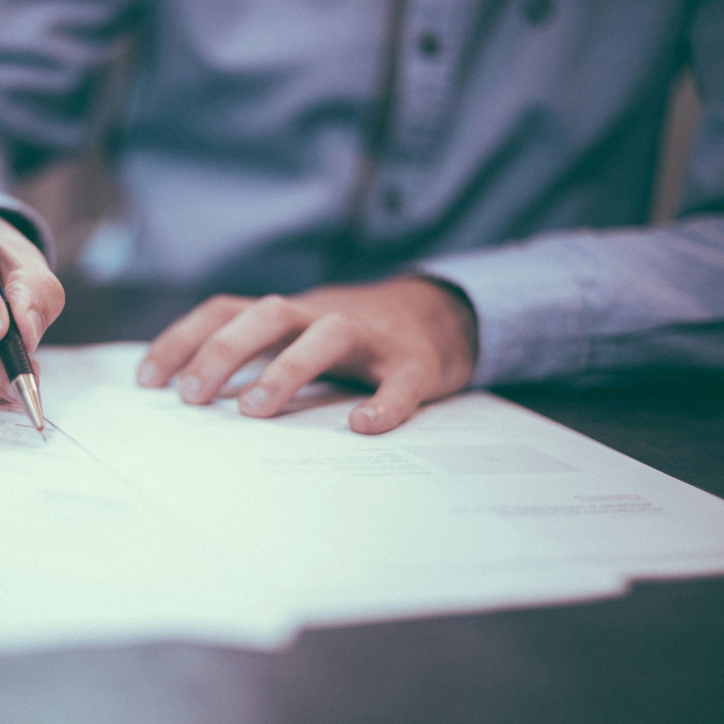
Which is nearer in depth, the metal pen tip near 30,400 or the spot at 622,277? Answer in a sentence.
Comparing the metal pen tip near 30,400 with the spot at 622,277, the nearer to the camera is the metal pen tip near 30,400.
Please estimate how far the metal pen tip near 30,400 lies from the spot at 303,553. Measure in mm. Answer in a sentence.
The distance separating the metal pen tip near 30,400 and the spot at 303,553 is roughly 135 millimetres.
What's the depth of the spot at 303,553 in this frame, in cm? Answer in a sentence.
From the viewpoint of this photo, the spot at 303,553 is 31.1 centimetres away.
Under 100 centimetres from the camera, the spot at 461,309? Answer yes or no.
Yes
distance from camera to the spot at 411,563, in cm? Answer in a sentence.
The range from the camera to the spot at 411,563 is 30.8 centimetres.
